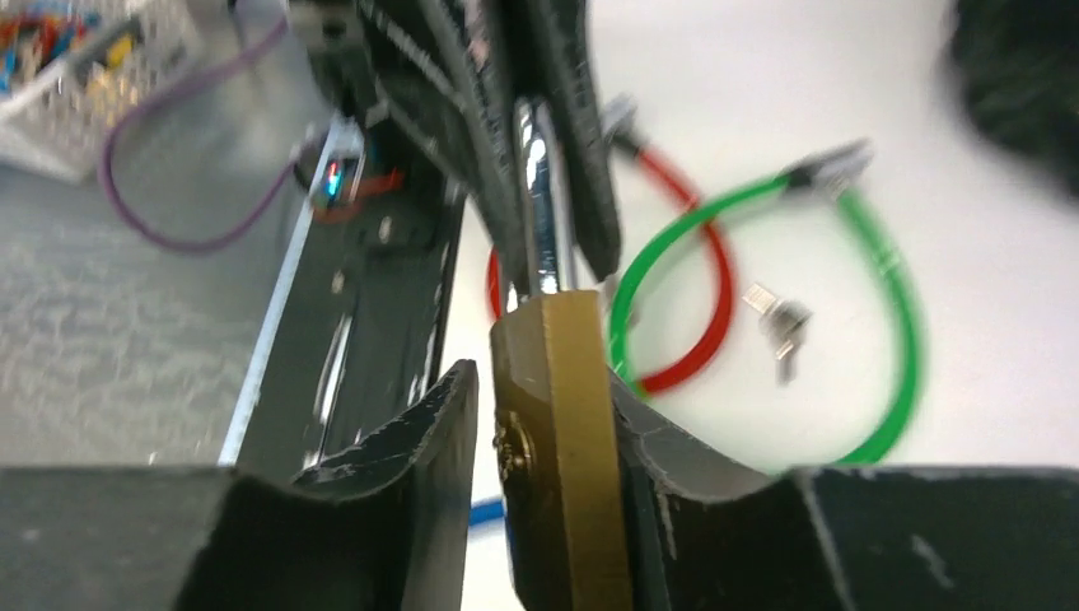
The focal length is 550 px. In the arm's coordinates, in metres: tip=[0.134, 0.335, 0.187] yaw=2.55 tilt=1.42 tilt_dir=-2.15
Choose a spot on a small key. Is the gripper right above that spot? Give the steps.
Small key: at (784, 315)
Where the gripper would land: (531, 369)
Gap right in the image ≈ 0.142 m
Gap up in the image ≈ 0.113 m
Image right, in the arm's axes = (cos(yaw), sin(yaw)) = (cos(2.55), sin(2.55)) = (-0.830, 0.558)
Image up, in the arm's axes = (-sin(yaw), cos(yaw)) = (-0.558, -0.830)
Move = gap right · image right + gap up · image up = 0.142 · (-0.830, 0.558) + 0.113 · (-0.558, -0.830) = (-0.181, -0.015) m
Goal = tip + move = (0.134, 0.335) + (-0.181, -0.015) = (-0.047, 0.320) m
Distance to move = √((-0.181)² + (-0.015)²) = 0.182 m
Lined up (within 0.02 m)? 0.182 ≥ 0.02, so no
